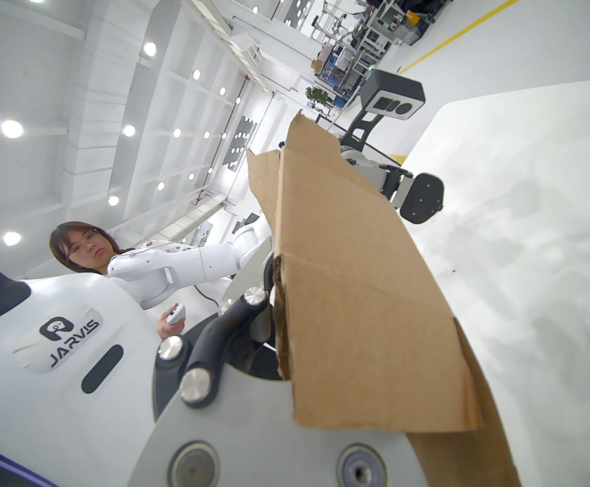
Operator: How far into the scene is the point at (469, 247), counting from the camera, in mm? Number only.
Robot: 312
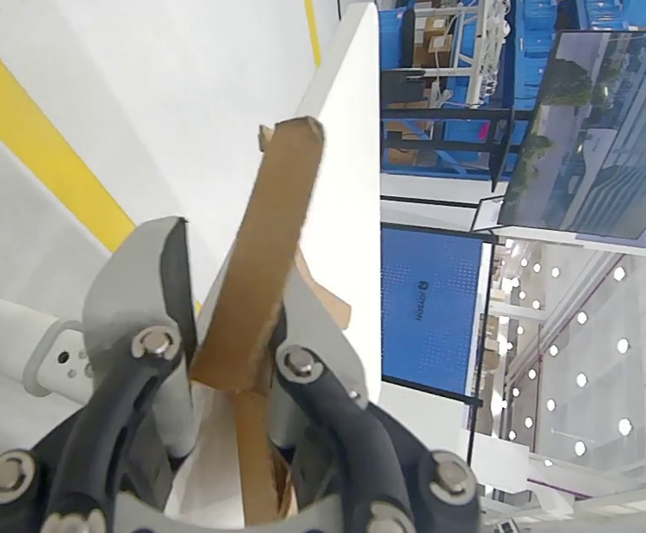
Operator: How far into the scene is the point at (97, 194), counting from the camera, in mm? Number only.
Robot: 816
